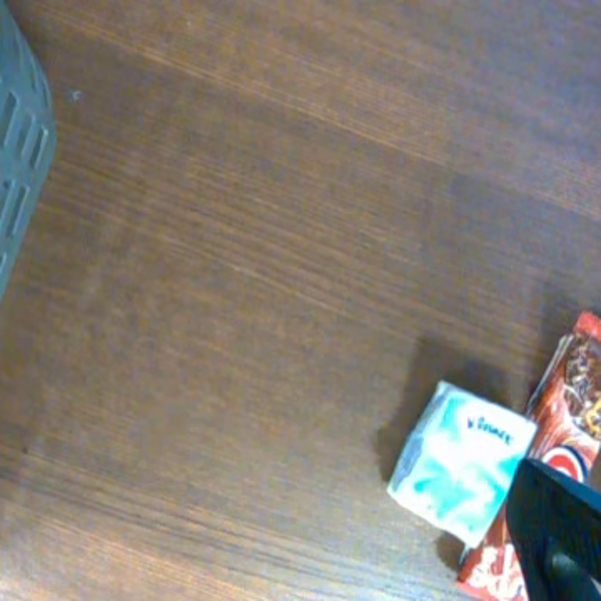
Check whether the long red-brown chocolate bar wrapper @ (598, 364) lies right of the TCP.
Yes
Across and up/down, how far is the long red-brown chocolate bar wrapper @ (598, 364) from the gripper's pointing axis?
Right 7.7 in, down 3.5 in
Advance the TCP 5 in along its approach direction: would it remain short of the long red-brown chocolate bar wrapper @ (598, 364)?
Yes
